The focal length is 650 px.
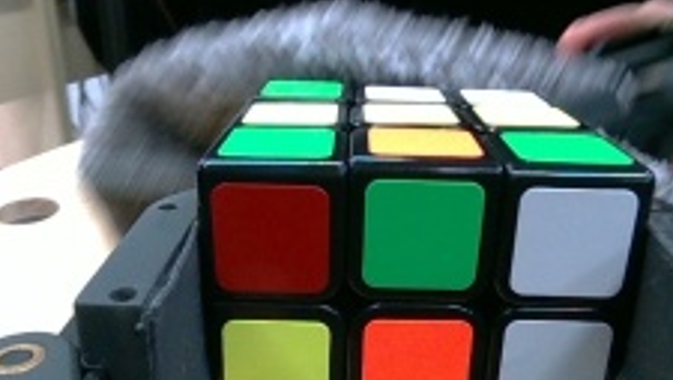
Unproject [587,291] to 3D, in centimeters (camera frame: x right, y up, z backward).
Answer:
(3.0, -1.2, -7.8)

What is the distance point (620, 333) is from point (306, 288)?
4.1 cm

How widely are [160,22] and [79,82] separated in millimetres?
522

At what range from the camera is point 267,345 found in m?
0.087

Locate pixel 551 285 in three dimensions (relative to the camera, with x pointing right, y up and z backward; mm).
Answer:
(26, -12, -78)

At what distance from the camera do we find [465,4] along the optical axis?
3.915 ft

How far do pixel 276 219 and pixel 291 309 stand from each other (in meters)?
0.012

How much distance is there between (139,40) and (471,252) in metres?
1.571

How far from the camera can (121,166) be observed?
14.2cm

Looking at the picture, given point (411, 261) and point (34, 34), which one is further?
point (34, 34)

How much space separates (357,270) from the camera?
8.3 centimetres

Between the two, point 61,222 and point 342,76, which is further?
point 61,222

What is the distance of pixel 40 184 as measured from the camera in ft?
1.777

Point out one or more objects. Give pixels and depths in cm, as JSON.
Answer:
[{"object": "cube", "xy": [423, 315], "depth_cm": 8.3}, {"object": "cloth", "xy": [171, 91], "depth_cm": 13.5}]

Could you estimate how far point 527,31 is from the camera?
113.7 centimetres

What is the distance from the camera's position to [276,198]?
8.2 cm

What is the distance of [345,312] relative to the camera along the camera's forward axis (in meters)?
0.085

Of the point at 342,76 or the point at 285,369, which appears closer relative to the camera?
the point at 285,369
